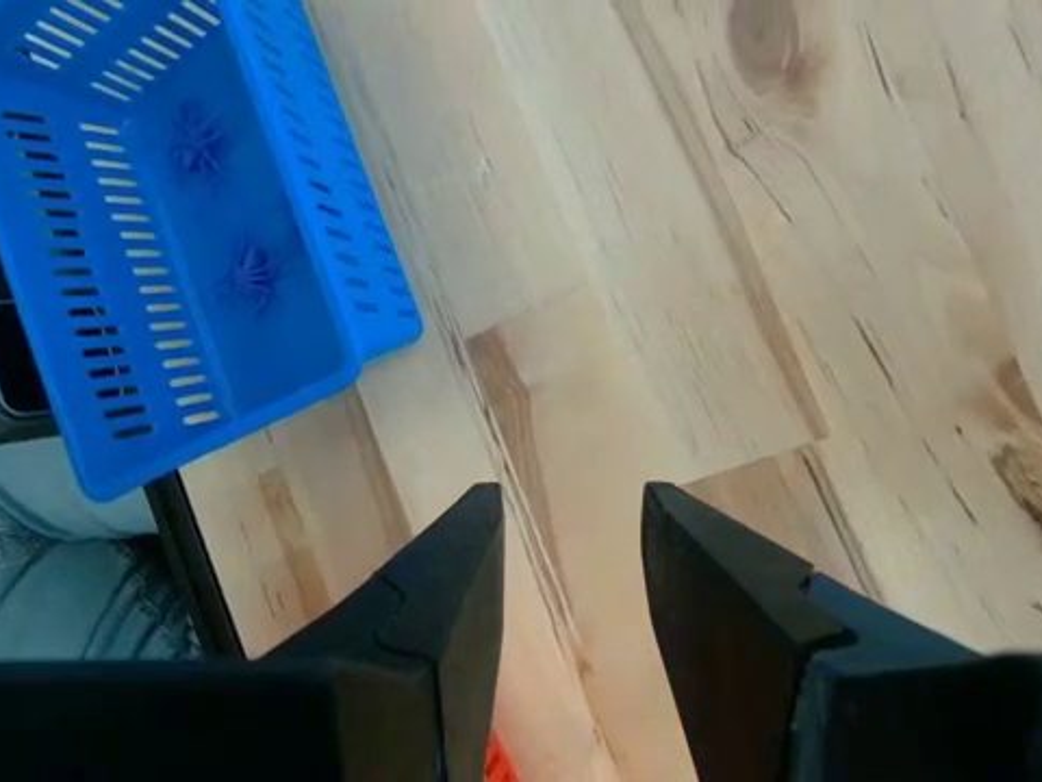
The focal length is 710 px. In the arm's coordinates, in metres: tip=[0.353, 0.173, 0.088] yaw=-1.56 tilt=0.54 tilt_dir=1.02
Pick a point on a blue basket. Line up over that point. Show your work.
Blue basket: pixel (209, 283)
Going straight down, the gripper lands at: (709, 431)
Offset right in the image ≈ -0.180 m
Offset up in the image ≈ 0.045 m
Image right, in the arm's axes = (cos(yaw), sin(yaw)) = (cos(-1.56), sin(-1.56)) = (0.011, -1.000)
Image up, in the arm's axes = (-sin(yaw), cos(yaw)) = (1.000, 0.011)
Move = offset right × image right + offset up × image up = -0.180 × (0.011, -1.000) + 0.045 × (1.000, 0.011) = (0.043, 0.180) m
Goal = tip + move = (0.353, 0.173) + (0.043, 0.180) = (0.396, 0.353) m
Length of the move = √(0.043² + 0.180²) = 0.185 m
Lined up already (within 0.02 m)? 0.185 ≥ 0.02, so no
